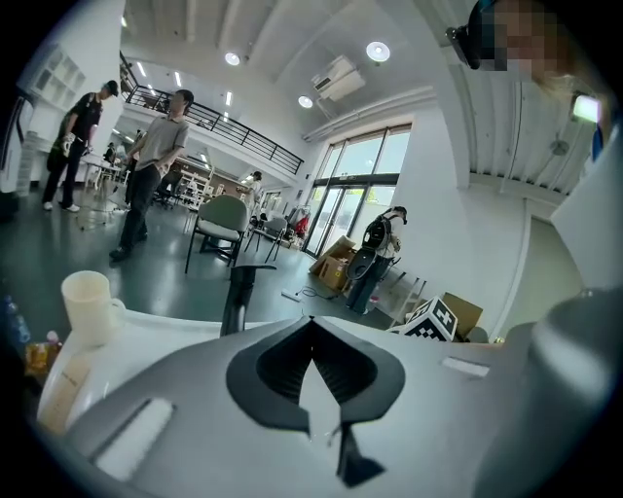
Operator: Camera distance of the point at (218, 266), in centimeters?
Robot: 153.6
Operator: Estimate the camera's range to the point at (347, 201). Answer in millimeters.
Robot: 4112
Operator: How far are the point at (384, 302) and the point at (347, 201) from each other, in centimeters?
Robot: 294.4
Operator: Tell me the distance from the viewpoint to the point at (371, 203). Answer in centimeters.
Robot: 345.1
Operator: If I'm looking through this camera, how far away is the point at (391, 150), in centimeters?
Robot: 324.0
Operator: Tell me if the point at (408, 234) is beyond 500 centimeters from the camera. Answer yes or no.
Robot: No
